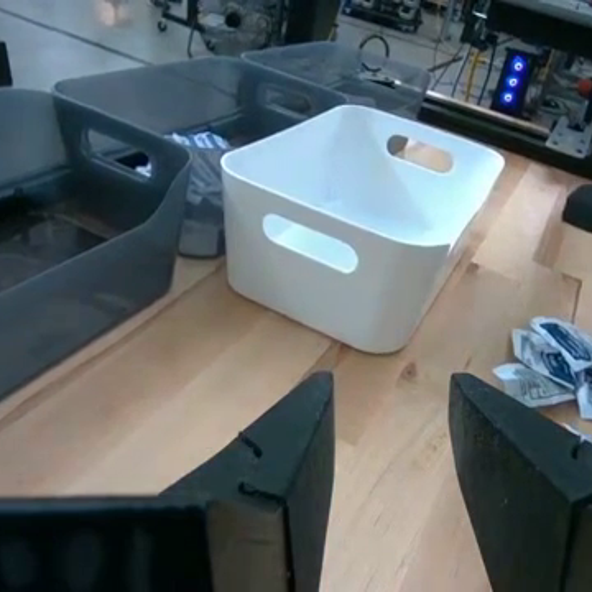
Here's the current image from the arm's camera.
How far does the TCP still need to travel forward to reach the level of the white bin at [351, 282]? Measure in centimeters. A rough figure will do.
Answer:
Looks like 18 cm.
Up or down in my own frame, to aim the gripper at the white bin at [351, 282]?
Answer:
You'd move down.
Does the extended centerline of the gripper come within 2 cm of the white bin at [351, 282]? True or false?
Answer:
false
